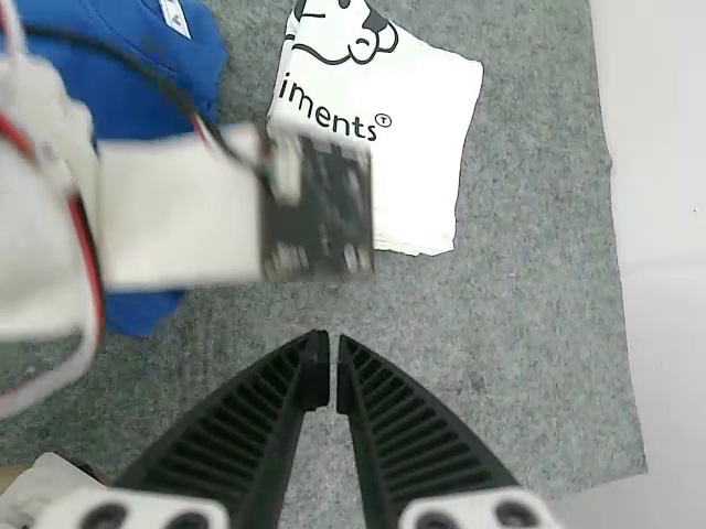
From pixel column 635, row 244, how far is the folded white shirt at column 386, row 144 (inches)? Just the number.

11.4

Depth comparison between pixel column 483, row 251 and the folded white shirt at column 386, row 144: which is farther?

pixel column 483, row 251

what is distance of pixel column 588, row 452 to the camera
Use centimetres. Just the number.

43.3

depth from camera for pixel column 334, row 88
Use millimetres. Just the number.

322

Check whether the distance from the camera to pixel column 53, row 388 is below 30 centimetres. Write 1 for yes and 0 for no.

1

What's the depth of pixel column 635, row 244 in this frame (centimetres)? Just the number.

47.5

